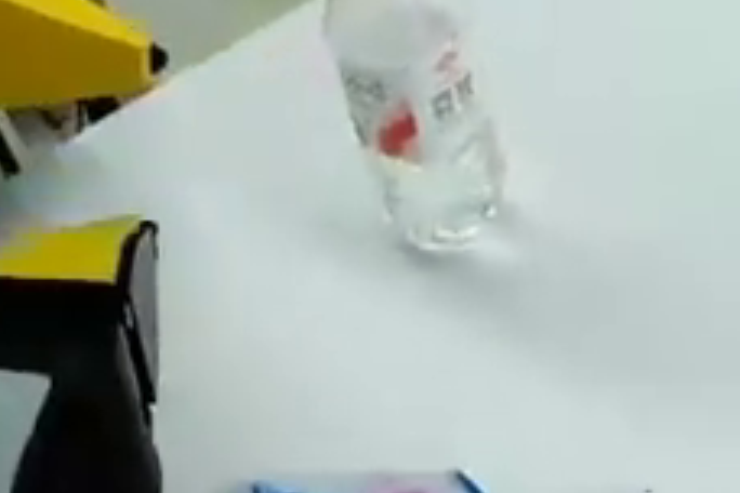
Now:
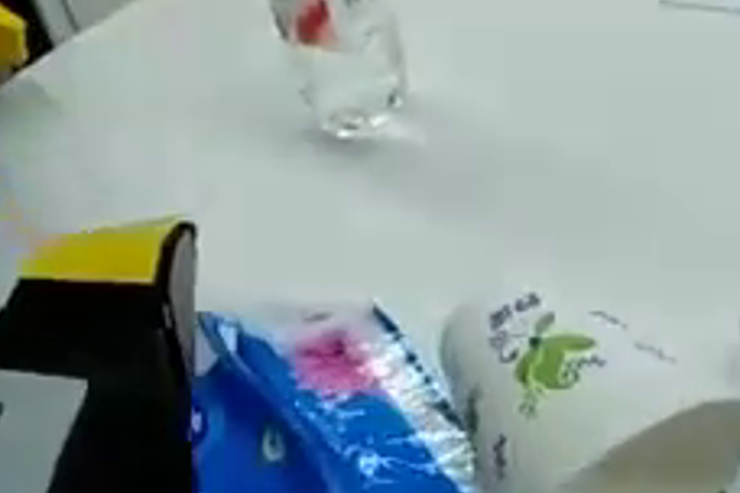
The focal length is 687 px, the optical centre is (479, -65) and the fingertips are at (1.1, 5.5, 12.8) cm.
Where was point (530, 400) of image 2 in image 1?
out of view
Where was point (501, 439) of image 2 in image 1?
out of view
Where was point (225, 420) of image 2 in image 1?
out of view
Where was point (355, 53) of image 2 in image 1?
[446, 165]
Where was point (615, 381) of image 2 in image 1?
out of view
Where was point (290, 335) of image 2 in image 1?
out of view
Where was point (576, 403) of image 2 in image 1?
out of view
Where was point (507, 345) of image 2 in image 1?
out of view
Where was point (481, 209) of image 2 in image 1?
[585, 348]
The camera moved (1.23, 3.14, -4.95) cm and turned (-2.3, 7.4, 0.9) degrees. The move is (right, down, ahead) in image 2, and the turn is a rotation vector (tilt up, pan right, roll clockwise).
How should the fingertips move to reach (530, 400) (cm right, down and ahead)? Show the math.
Same point in image 1: out of view, so can't triangulate
Depth by eye ≈ 14.3 cm
Right of the camera ≈ 1.3 cm
Down from the camera ≈ 11.7 cm
From the fingertips = (right, down, depth) − fingertips = (1.3, 11.7, 14.3) − (1.1, 5.5, 12.8) = (0.2, 6.2, 1.5) cm
Between the fingers? no
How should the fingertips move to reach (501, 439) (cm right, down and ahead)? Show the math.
Same point in image 1: out of view, so can't triangulate
Depth by eye ≈ 13.9 cm
Right of the camera ≈ 0.5 cm
Down from the camera ≈ 12.7 cm
From the fingertips = (right, down, depth) − fingertips = (0.5, 12.7, 13.9) − (1.1, 5.5, 12.8) = (-0.6, 7.2, 1.1) cm
Between the fingers? no
